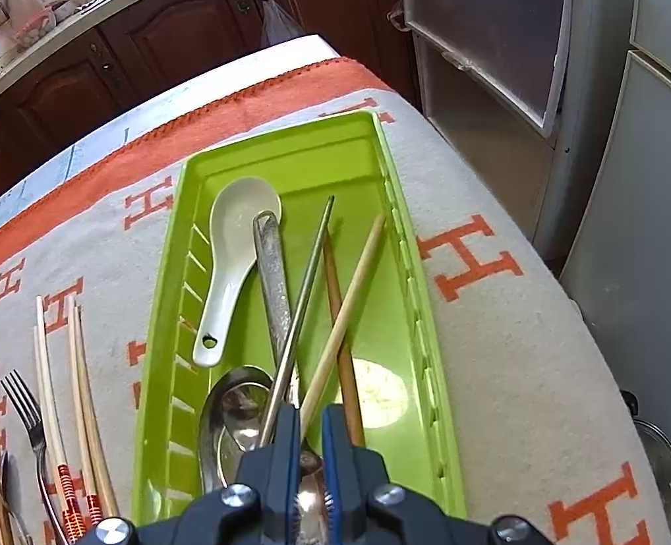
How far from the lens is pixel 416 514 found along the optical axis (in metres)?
0.069

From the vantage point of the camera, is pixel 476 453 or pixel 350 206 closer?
pixel 476 453

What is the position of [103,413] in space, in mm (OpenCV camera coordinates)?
(-133, 79, 193)

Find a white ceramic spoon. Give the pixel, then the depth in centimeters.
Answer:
[235,239], 22.7 centimeters

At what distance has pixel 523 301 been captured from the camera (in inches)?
7.19

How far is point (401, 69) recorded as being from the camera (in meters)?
1.055

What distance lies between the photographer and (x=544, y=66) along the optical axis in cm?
50.2

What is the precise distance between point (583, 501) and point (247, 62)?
494 millimetres

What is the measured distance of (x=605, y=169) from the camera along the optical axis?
0.489 metres

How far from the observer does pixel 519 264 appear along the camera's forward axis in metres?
0.196

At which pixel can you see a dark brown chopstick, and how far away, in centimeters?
(347, 373), 17.6 centimeters

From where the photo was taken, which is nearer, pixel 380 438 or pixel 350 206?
pixel 380 438

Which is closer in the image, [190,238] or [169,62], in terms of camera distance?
[190,238]

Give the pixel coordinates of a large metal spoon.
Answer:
(235, 404)

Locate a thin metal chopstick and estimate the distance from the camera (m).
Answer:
(307, 286), 0.198 m

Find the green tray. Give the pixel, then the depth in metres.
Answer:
(169, 318), 0.173 metres

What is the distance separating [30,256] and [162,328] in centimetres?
25.7

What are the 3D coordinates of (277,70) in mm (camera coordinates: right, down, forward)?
(-58, -214, 385)

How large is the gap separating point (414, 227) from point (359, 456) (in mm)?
152

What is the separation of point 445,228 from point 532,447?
0.123 metres

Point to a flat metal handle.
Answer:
(275, 279)

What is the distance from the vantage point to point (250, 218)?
0.771 feet

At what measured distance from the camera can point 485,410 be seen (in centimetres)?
15.8
